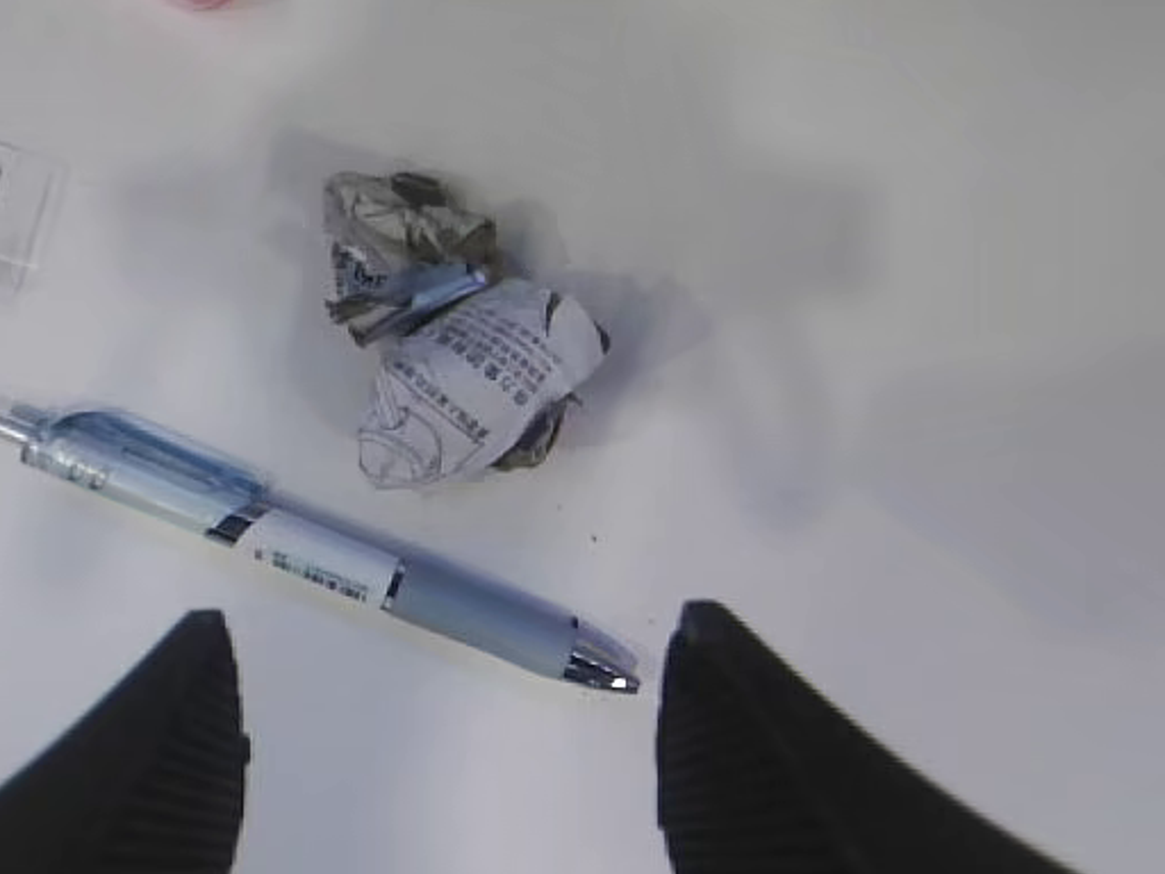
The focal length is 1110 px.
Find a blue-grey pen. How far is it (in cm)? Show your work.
Position in the image: (117, 456)
Edges: (1, 407), (636, 676)
Apparent span = √((636 - 1)² + (676 - 407)²) = 690 px
Real span ≈ 14.9 cm
Distance from the camera = focal length · real span / apparent span = 1110 · 14.9 / 690 = 24.0 cm
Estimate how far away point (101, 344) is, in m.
0.246
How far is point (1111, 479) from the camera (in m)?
0.233
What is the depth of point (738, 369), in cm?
23.7
